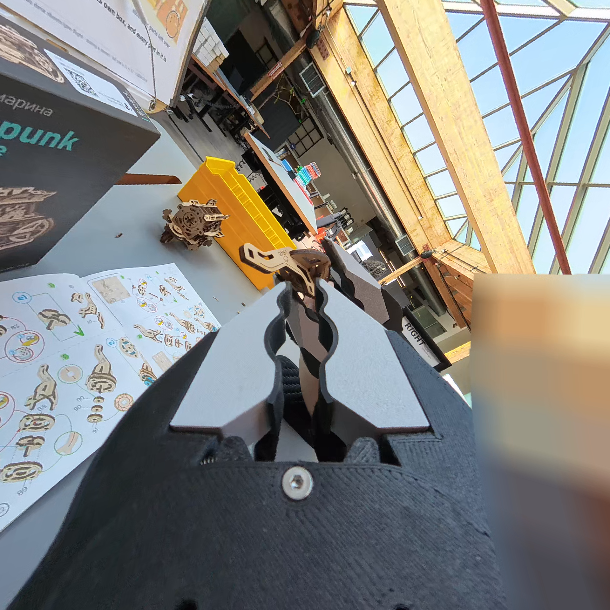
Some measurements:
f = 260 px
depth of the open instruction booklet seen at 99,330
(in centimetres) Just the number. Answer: 23.0
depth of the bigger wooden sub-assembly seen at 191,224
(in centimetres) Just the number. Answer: 40.7
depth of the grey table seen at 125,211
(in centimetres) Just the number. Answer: 37.0
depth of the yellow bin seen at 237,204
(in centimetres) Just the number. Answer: 52.3
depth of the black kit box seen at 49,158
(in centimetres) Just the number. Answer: 13.6
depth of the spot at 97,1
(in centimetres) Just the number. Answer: 19.8
